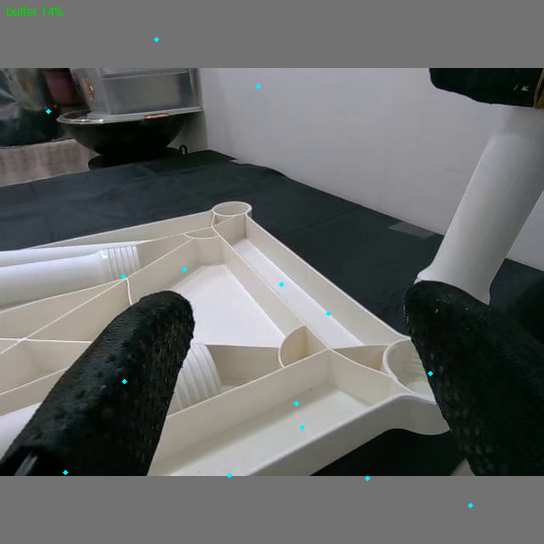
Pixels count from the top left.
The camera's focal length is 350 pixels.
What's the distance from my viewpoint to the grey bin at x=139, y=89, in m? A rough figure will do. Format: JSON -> {"result_m": 0.81}
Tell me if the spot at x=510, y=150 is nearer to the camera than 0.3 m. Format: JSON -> {"result": true}
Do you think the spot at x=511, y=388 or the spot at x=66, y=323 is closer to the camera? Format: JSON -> {"result": "spot at x=511, y=388"}
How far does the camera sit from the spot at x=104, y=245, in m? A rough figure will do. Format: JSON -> {"result_m": 0.35}
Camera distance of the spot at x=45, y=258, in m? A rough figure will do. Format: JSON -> {"result_m": 0.32}
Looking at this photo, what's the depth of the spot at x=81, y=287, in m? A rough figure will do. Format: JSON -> {"result_m": 0.31}
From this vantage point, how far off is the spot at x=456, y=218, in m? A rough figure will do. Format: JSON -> {"result_m": 0.24}
